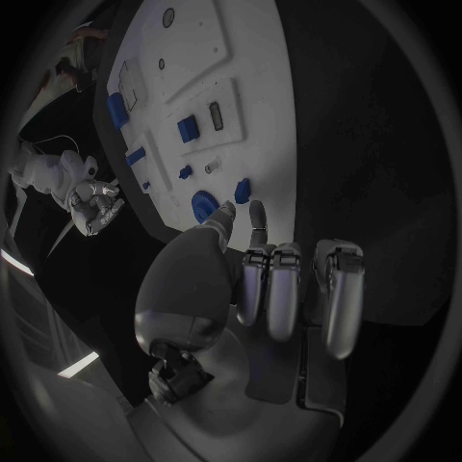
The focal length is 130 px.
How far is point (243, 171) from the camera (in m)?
0.153
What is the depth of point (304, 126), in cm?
9.3
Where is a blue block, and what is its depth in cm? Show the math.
Position in the image: (188, 127)
Endpoints: (185, 118), (192, 139)
Apparent size = sqrt((192 - 185)^2 + (139 - 118)^2) = 22 px
Actual size: about 2.2 cm
Depth = focal length * actual size / apparent size = 130 * 2.2 / 22 = 13.0 cm
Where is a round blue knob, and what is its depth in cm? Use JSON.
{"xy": [204, 204], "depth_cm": 21.1}
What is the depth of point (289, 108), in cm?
8.7
